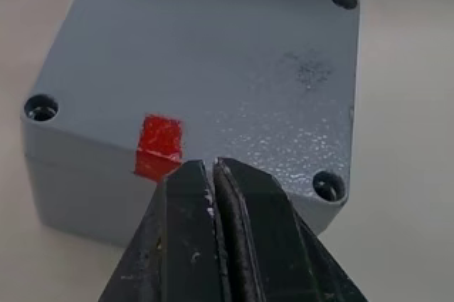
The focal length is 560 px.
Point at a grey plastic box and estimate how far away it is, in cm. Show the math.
Location: (236, 51)
Opposite edges: (36, 85), (353, 104)
Size in the image = √((353 − 36)² + (104 − 85)²) = 318 px
True size ≈ 7.3 cm
Depth = focal length × true size / size in the image = 560 × 7.3 / 318 = 12.9 cm
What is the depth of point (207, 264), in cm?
6.6
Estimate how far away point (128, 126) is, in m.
0.126
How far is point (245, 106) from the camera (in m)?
0.129
